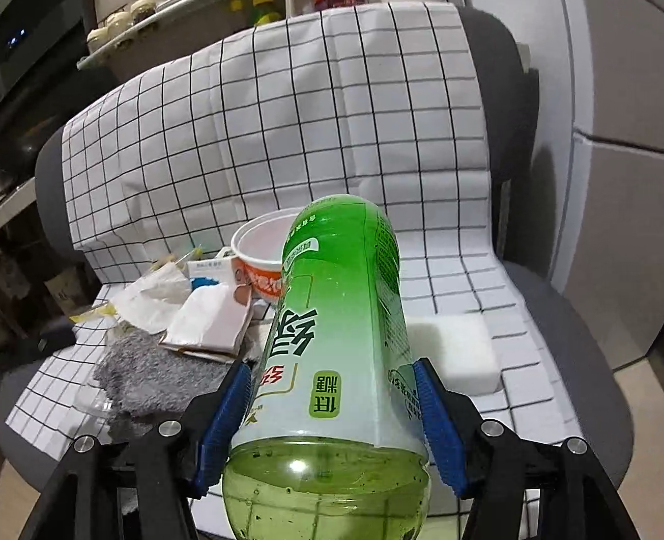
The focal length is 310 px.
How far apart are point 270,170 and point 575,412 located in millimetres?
416

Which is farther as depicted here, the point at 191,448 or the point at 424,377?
the point at 424,377

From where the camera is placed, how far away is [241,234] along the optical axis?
1.182ft

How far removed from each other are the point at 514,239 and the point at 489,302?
0.34 m

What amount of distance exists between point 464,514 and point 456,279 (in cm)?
26.0

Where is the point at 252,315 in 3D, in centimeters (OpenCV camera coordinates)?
(-9.0, 5.1, 34.4)

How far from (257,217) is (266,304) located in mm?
111

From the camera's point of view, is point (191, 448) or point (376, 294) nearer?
point (191, 448)

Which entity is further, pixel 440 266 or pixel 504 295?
pixel 440 266

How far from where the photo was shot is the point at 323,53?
32.5cm

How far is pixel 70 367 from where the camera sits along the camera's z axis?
0.32 metres

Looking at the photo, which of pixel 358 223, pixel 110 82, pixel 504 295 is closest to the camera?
pixel 358 223

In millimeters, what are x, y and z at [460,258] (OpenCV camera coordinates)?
(168, -17, 387)

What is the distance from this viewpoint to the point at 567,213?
38.8cm

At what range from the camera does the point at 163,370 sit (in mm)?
226

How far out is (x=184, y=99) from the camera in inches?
13.61

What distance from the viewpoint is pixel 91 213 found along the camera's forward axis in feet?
1.34

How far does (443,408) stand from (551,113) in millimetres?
515

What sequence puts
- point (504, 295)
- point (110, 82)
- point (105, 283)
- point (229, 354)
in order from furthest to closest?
point (110, 82), point (105, 283), point (504, 295), point (229, 354)

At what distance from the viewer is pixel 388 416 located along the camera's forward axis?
0.08 m

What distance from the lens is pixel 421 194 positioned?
0.37 meters

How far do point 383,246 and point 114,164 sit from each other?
0.45 meters

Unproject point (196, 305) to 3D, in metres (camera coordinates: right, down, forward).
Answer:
(-0.138, 0.035, 0.297)
